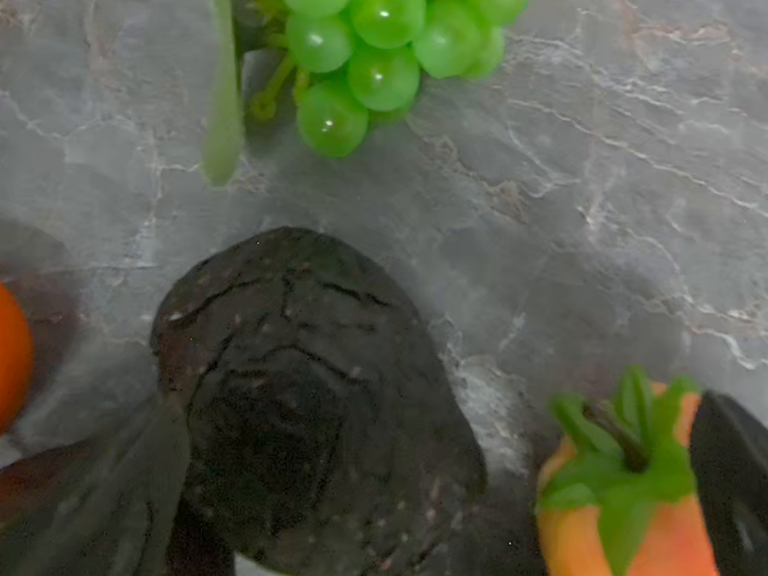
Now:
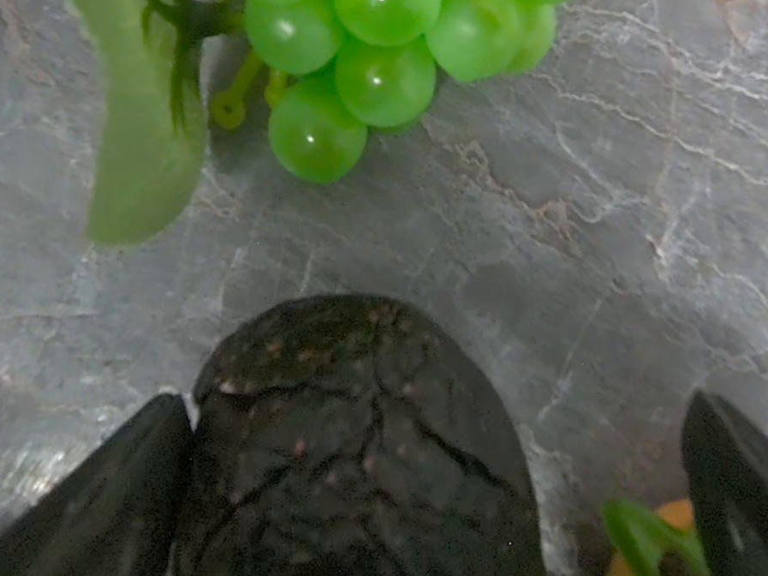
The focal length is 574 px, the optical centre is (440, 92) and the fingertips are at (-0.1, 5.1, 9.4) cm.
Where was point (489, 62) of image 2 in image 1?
[456, 63]
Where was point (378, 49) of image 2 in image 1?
[380, 52]
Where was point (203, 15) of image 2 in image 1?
[249, 34]
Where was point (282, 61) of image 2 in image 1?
[311, 63]
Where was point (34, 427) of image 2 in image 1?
[102, 354]
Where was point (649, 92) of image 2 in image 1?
[577, 99]
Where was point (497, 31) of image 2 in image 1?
[462, 41]
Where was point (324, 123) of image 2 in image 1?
[339, 110]
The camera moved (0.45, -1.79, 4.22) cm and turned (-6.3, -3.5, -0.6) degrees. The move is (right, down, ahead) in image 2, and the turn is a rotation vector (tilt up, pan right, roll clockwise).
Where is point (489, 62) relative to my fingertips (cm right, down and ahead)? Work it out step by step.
Same point in image 1: (456, 63)
Lens distortion: small
Without the rotation = (456, 63) rotated by (6.3, 3.5, 0.6) degrees = (492, -1)
Disparity in y = -1 - 62 = -63 px
Pixels from centre = -1 - 92 = -93 px
Depth = (focal length * move down - pixels from centre * move ahead) / disparity = (574 * (-1.79) - (-93) * 4.22) / (-63) = (-1027.46 - (-392.46)) / (-63) = -635 / (-63) = 10.1 cm
Right of the camera = (x - centre x) * depth / focal length = (489 - 440) * 10.1 / 574 = 0.9 cm
Down from the camera = (y - centre y) * depth / focal length = (62 - 92) * 10.1 / 574 = -0.5 cm
From the fingertips = (right, down, depth) - fingertips = (0.9, -0.5, 10.1) - (-0.1, 5.1, 9.4) = (1.0, -5.6, 0.7) cm
Between the fingers? no
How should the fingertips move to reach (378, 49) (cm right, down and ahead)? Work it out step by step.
Same point in image 1: (380, 52)
Lens distortion: small
Without the rotation = (380, 52) rotated by (6.3, 3.5, 0.6) degrees = (415, -12)
Disparity in y = -12 - 49 = -61 px
Pixels from centre = -12 - 92 = -104 px
Depth = (focal length * move down - pixels from centre * move ahead) / disparity = (574 * (-1.79) - (-104) * 4.22) / (-61) = (-1027.46 - (-438.88)) / (-61) = -588.58 / (-61) = 9.6 cm
Right of the camera = (x - centre x) * depth / focal length = (378 - 440) * 9.6 / 574 = -1.0 cm
Down from the camera = (y - centre y) * depth / focal length = (49 - 92) * 9.6 / 574 = -0.7 cm
From the fingertips = (right, down, depth) - fingertips = (-1.0, -0.7, 9.6) - (-0.1, 5.1, 9.4) = (-0.9, -5.8, 0.2) cm
Between the fingers? no
